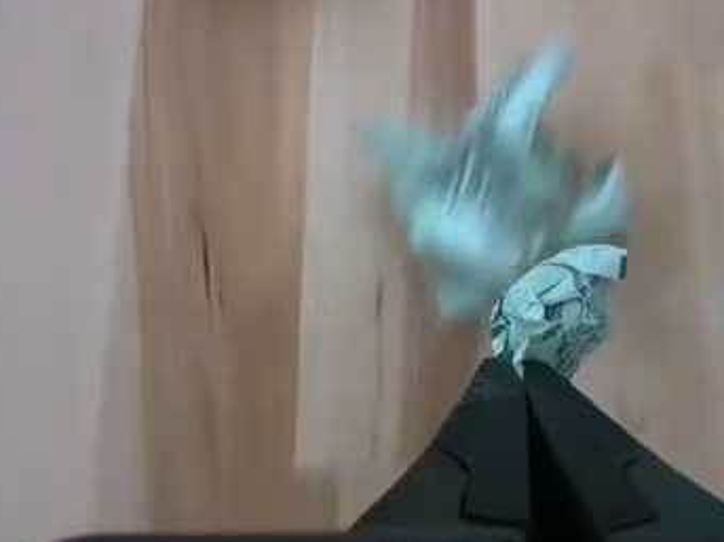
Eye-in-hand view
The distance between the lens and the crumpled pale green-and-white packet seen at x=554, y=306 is 121 millimeters.
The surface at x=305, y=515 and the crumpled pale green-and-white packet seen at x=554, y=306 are 77 millimeters apart.
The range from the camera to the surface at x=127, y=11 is 186 millimeters.
